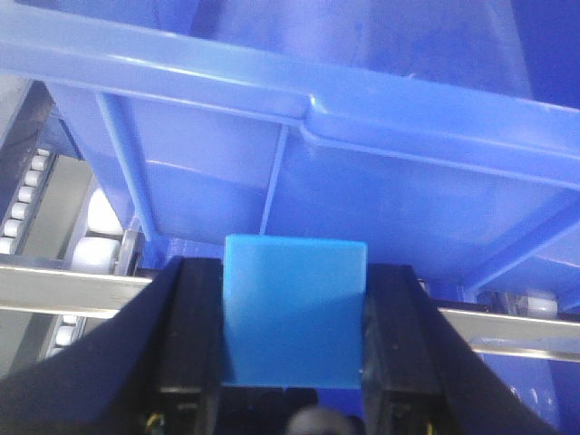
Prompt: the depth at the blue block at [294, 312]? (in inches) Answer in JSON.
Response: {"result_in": 4.1}

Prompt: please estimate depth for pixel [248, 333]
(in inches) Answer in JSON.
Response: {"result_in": 4.0}

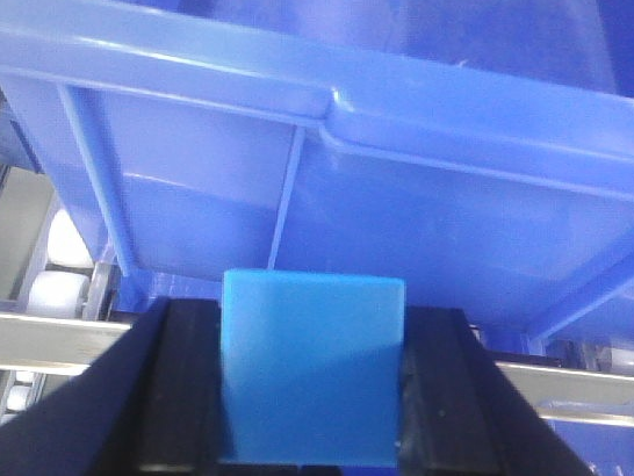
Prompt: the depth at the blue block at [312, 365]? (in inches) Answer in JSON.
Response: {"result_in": 4.1}

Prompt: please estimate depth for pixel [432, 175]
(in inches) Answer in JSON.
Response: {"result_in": 7.2}

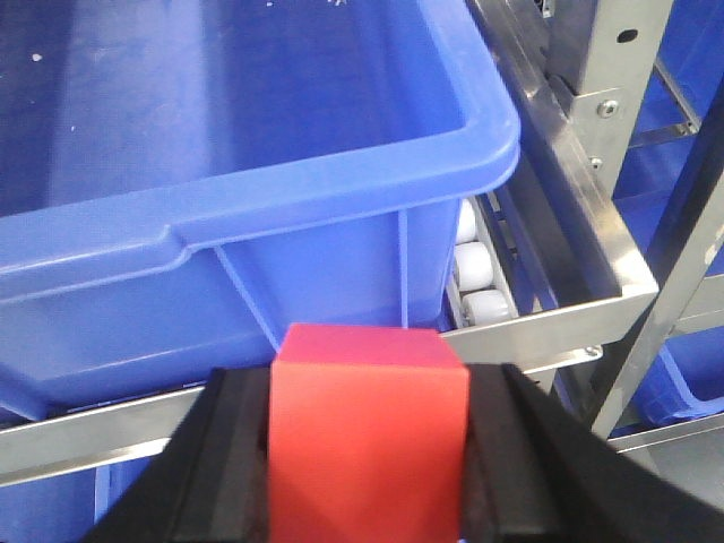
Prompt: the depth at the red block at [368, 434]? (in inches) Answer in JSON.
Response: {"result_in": 3.7}

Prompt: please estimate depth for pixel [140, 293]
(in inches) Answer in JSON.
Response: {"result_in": 8.7}

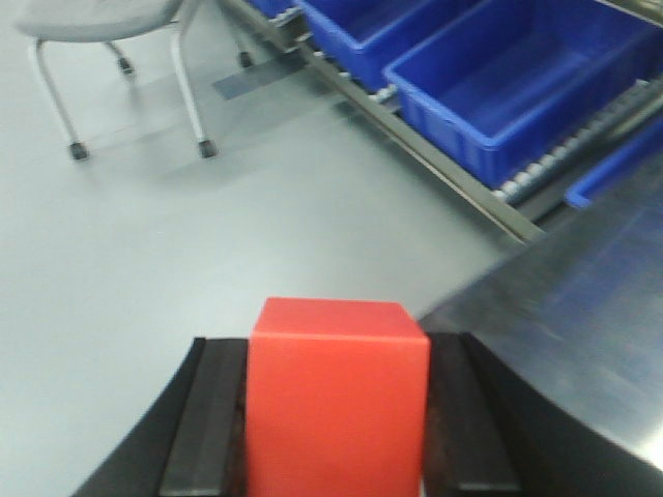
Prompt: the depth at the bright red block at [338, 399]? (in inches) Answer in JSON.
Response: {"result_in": 3.7}

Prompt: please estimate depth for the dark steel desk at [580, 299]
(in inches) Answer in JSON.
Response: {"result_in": 13.0}

